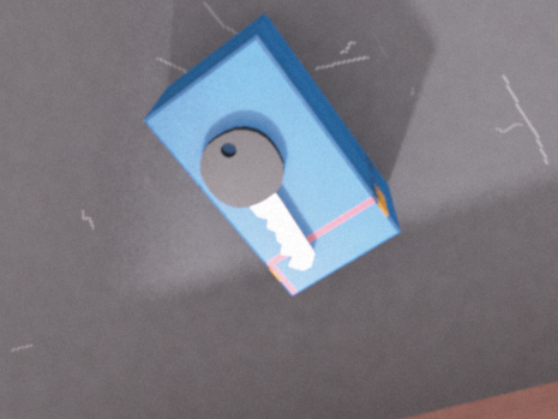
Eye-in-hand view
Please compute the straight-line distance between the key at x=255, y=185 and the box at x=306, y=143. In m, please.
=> Around 0.017 m.
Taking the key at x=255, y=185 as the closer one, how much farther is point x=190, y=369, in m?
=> 0.073 m.
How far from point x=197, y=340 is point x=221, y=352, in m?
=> Best guess: 0.010 m.
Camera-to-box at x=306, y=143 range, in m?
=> About 0.167 m from the camera.
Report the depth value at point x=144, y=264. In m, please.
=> It's about 0.224 m away.
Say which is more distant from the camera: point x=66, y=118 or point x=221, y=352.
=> Point x=221, y=352 lies farther out.
